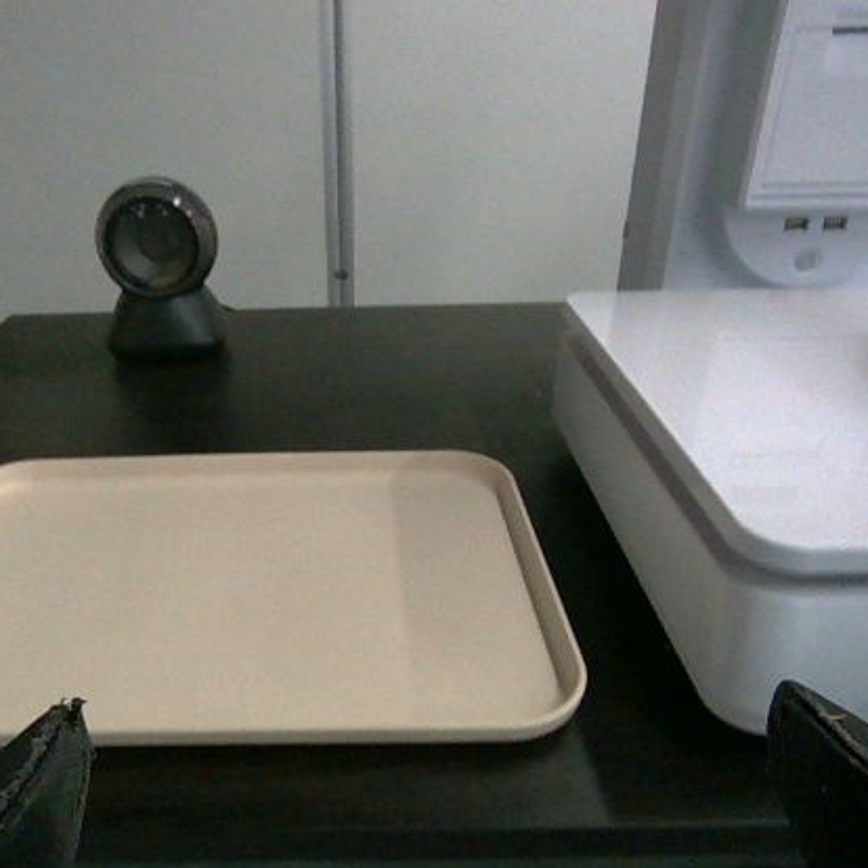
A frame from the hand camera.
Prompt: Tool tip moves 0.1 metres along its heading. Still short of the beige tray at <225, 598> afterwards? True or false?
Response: True

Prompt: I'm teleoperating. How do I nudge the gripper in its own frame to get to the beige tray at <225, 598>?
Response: 6 centimetres left, 16 centimetres down, 25 centimetres forward

